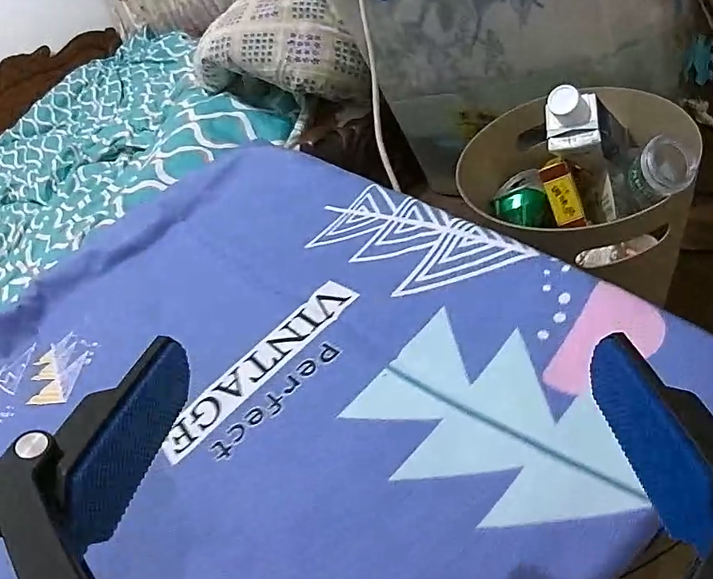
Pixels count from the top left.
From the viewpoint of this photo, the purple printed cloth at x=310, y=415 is 28 cm away.
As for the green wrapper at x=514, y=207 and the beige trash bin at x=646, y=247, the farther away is the green wrapper.
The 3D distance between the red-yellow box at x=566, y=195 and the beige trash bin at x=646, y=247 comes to 8 cm.
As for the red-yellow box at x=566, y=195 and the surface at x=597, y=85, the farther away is the surface at x=597, y=85.
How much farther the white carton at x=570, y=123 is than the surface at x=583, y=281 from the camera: 9 cm.
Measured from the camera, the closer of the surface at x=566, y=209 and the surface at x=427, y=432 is the surface at x=427, y=432.
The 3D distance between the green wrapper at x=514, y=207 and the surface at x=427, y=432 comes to 25 cm.
